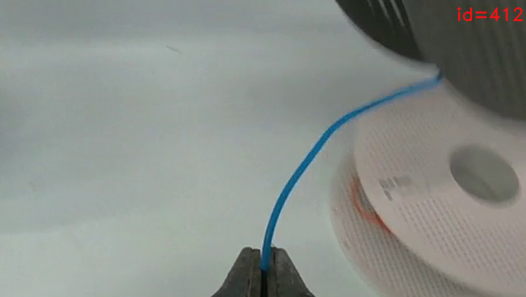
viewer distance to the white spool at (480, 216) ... 0.340 m
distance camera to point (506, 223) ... 0.339 m
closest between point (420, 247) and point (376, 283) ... point (420, 247)
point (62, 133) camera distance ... 0.406 m
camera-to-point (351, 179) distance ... 0.426 m
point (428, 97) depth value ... 0.410 m
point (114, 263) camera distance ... 0.341 m
